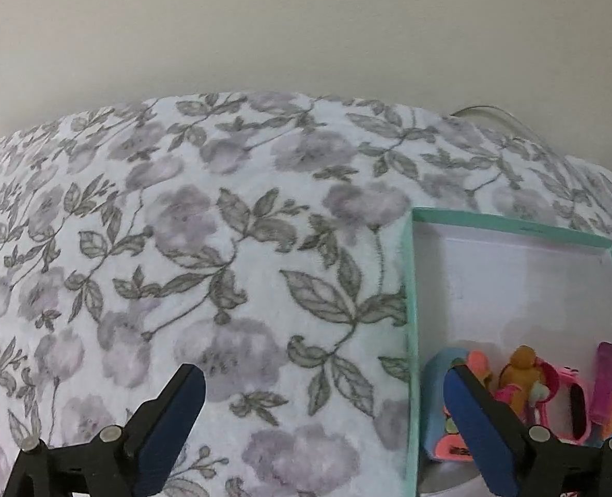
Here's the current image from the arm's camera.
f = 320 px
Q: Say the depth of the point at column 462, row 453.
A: About 0.128 m
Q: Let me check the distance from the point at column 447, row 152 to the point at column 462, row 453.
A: About 0.267 m
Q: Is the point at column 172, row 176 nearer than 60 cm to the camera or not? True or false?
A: True
